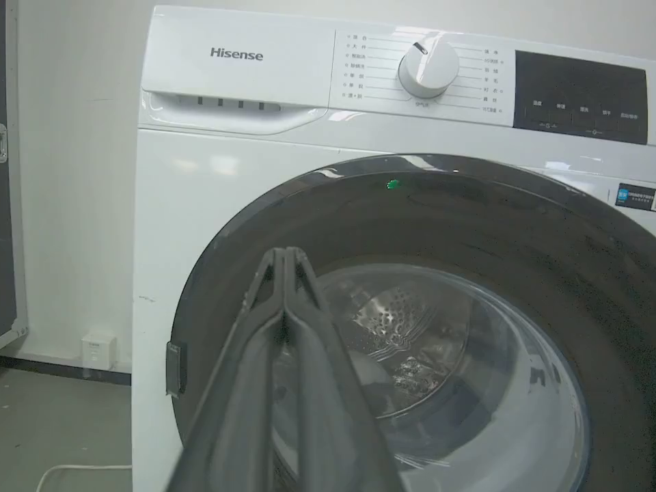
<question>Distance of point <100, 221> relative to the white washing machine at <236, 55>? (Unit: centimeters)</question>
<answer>79.7 cm</answer>
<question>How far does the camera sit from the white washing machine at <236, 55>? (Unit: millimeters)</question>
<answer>320 mm</answer>
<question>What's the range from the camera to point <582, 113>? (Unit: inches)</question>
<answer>14.5 in</answer>
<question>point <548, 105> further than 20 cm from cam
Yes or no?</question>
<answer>yes</answer>
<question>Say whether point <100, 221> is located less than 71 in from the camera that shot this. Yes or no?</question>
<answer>yes</answer>
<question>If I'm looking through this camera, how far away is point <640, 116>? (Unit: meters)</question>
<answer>0.375 m</answer>
